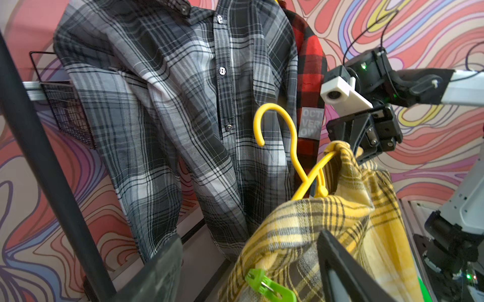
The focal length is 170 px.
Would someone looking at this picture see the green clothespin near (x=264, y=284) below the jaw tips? Yep
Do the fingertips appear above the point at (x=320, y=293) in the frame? Yep
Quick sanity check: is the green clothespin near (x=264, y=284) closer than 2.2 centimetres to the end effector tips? Nope
